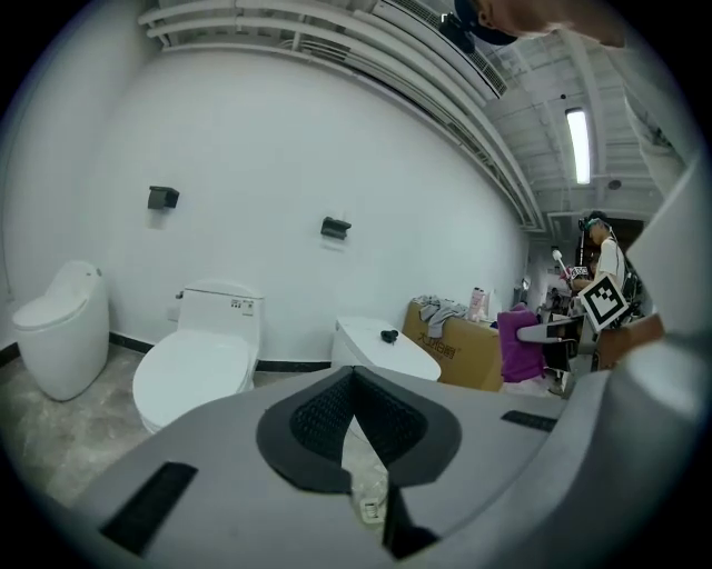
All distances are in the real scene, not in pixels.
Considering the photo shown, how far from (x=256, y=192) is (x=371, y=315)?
1165 mm

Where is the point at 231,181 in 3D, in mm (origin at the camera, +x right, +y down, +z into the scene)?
(-715, -611, 771)

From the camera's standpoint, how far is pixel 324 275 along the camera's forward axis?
3.621 feet

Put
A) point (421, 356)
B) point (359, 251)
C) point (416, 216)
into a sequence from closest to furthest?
point (421, 356) → point (359, 251) → point (416, 216)

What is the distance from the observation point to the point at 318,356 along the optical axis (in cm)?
118.2

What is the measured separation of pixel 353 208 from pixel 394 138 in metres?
0.788

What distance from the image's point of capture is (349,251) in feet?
3.769

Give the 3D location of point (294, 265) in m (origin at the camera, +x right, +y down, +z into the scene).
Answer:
(-0.367, -0.121, 1.016)

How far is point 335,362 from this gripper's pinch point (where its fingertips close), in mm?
1007

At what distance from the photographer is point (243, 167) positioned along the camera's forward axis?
2.549ft

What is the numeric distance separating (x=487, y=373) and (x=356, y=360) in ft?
2.566

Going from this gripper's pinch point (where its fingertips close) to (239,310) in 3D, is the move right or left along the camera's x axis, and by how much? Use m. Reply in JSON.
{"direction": "left", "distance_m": 0.517}

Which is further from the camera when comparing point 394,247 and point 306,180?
point 394,247

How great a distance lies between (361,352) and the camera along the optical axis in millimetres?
706

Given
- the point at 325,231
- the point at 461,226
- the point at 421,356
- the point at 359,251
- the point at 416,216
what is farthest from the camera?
the point at 461,226

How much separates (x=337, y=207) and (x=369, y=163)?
44.9cm

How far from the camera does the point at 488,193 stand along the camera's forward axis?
5.873ft

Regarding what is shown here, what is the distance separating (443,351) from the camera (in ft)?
3.396

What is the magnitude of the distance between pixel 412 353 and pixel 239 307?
0.842 metres

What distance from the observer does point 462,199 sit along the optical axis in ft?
5.071

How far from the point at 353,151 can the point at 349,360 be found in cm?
137.0

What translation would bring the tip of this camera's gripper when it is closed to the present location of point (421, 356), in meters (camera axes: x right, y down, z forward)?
(0.328, 0.301, 0.638)

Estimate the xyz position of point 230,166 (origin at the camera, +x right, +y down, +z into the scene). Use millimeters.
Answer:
(-730, -712, 745)

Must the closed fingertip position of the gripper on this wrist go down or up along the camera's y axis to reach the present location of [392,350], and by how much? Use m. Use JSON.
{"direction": "down", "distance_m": 0.267}

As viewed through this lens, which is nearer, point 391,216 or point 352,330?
point 352,330

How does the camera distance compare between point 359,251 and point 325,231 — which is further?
point 359,251

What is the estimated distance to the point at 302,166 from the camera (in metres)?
0.917
